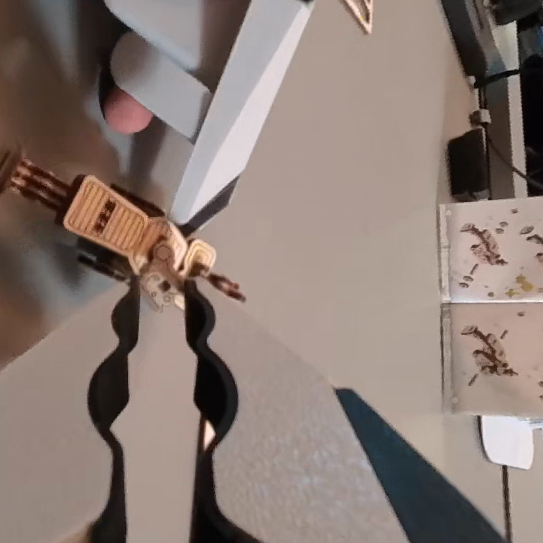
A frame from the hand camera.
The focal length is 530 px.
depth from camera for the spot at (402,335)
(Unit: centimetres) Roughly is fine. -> Roughly 40 centimetres.
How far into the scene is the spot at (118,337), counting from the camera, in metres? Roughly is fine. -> The depth is 0.10 metres.
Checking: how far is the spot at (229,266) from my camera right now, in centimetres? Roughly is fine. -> 25 centimetres from the camera.
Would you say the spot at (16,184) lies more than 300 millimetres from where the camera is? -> no
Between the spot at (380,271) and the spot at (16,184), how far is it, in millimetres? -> I get 281 millimetres.
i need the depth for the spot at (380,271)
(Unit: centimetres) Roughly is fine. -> Close to 38 centimetres.
